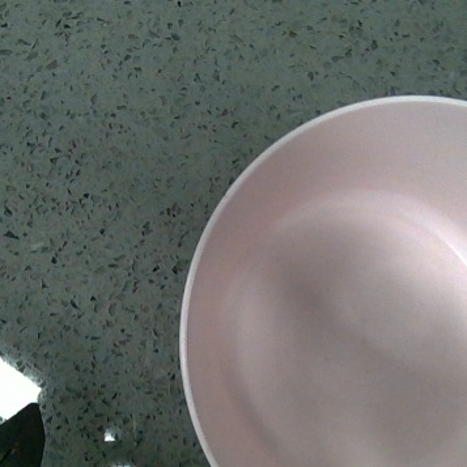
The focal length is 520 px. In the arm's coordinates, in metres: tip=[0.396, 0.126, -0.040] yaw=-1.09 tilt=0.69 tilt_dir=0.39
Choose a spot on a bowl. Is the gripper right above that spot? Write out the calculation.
Bowl: at (410, 264)
Spot straight below the gripper: (217, 407)
Gap right in the picture ≈ 0.061 m
Gap up in the picture ≈ 0.045 m
Picture right, in the arm's axes = (cos(yaw), sin(yaw)) = (cos(-1.09), sin(-1.09)) = (0.462, -0.887)
Picture up, in the arm's axes = (-sin(yaw), cos(yaw)) = (0.887, 0.462)
Move = gap right × picture right + gap up × picture up = 0.061 × (0.462, -0.887) + 0.045 × (0.887, 0.462) = (0.068, -0.033) m
Target = tip + move = (0.396, 0.126) + (0.068, -0.033) = (0.464, 0.093) m
Distance to move = √(0.068² + (-0.033)²) = 0.076 m
Lined up (within 0.02 m)? 0.076 ≥ 0.02, so no
